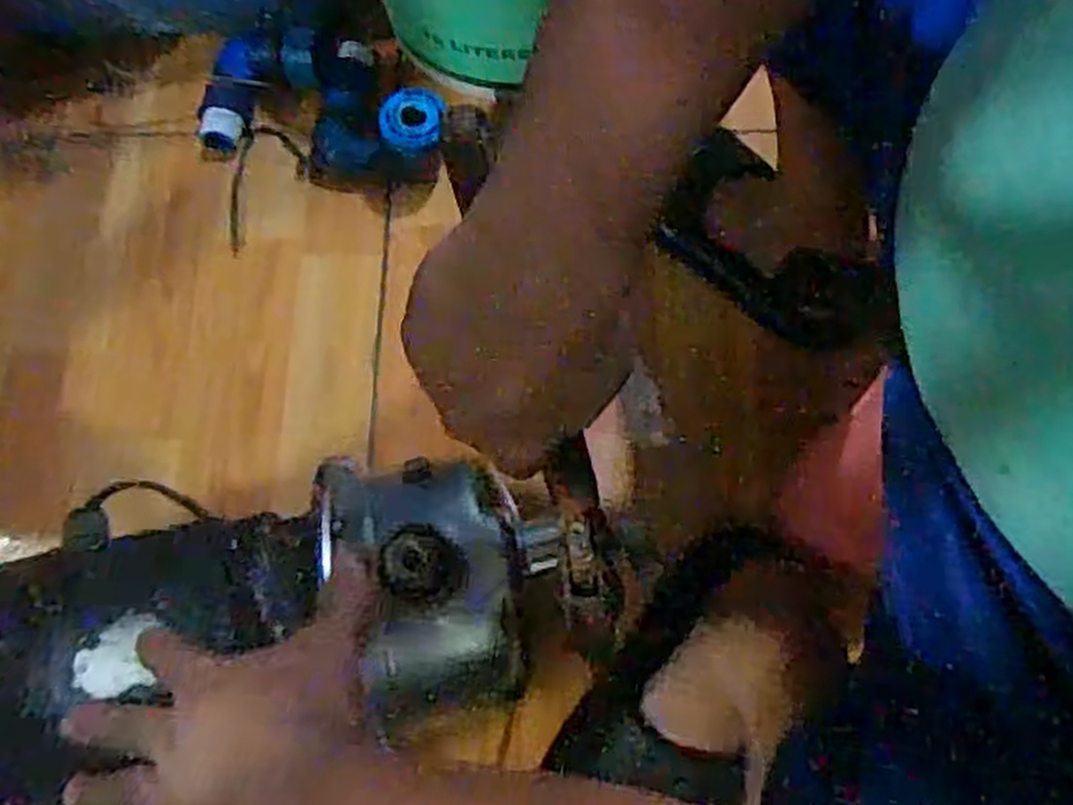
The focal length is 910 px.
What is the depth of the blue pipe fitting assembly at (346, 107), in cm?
77.6
